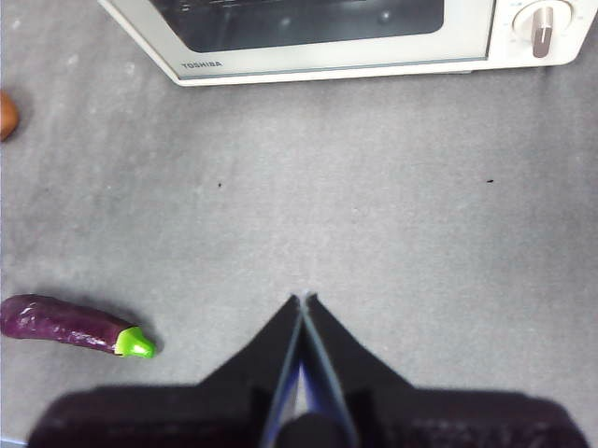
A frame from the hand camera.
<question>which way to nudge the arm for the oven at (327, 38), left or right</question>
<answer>Right.</answer>
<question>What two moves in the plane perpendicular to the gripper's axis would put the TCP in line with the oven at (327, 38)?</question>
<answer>Right by 1.8 cm, up by 8.8 cm.</answer>
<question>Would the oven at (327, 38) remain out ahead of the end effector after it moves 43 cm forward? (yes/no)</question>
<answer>No.</answer>
